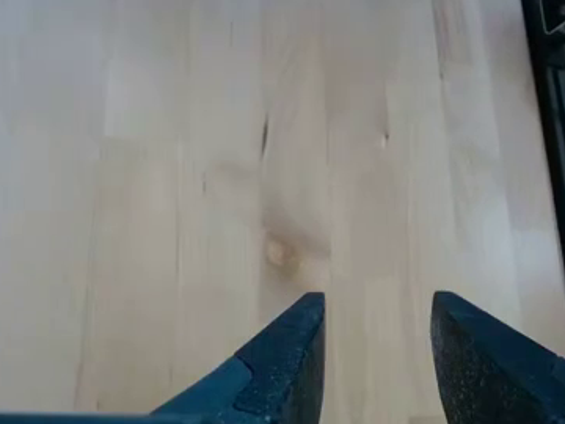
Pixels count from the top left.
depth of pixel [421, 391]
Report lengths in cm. 31.1
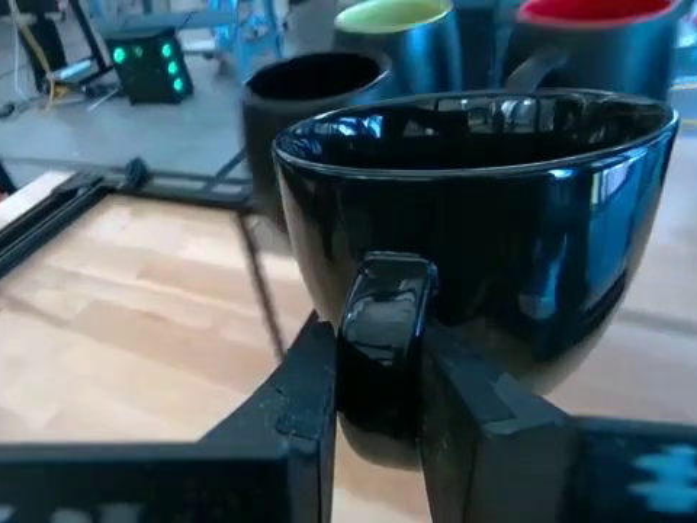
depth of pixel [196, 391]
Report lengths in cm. 42.5
